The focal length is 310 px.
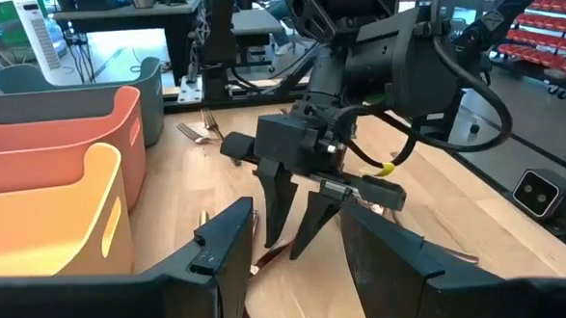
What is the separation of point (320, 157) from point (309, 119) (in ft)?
0.11

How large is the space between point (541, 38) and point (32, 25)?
4985 mm

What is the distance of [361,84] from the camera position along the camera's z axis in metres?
0.26

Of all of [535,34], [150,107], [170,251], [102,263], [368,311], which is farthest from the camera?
[535,34]

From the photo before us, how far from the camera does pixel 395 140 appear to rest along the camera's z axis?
0.54 meters

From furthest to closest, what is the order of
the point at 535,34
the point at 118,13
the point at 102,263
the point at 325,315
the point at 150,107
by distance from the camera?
the point at 535,34
the point at 118,13
the point at 150,107
the point at 325,315
the point at 102,263

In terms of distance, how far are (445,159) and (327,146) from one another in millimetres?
326

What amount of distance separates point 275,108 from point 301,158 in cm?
43.7

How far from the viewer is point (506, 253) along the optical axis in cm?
33.0

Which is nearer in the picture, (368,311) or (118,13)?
(368,311)

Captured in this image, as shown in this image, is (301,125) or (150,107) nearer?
(301,125)

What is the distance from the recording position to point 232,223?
0.08m

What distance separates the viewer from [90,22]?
3.486 ft

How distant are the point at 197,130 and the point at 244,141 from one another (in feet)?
0.97

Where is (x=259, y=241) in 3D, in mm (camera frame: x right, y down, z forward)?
(-26, 92, 347)

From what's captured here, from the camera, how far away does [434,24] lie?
0.706 ft

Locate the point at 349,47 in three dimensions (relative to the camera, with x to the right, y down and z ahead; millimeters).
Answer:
(56, -95, 268)

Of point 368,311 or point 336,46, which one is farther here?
point 336,46

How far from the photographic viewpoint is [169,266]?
0.06 metres

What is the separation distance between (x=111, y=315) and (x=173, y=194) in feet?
1.33

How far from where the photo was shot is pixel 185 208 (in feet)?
1.29

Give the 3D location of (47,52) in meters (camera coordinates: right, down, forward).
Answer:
(-2.359, -1.068, 3.052)

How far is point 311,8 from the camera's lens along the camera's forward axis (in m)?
0.27
